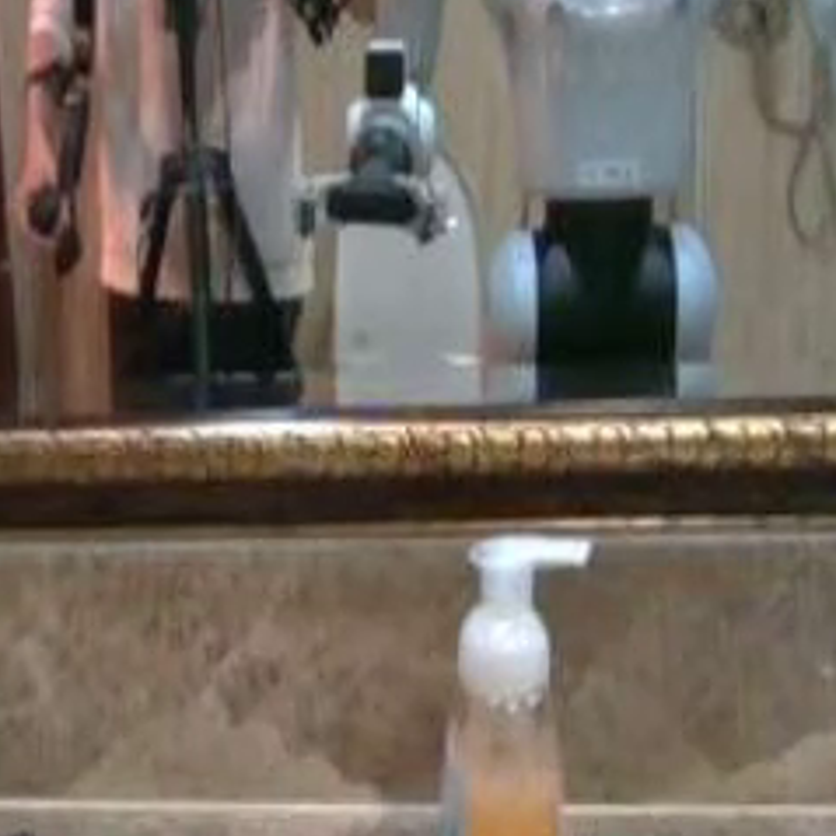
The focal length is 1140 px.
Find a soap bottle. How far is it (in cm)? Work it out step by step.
Pixel: (501, 746)
Edge pixels: (445, 761), (560, 768)
Apparent size = √((560 − 445)² + (768 − 761)²) = 115 px
Real size ≈ 5.1 cm
Distance = focal length × real size ÷ apparent size = 1140 × 5.1 ÷ 115 = 50.6 cm
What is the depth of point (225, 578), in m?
0.625
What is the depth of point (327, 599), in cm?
62.2
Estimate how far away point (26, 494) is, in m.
0.630
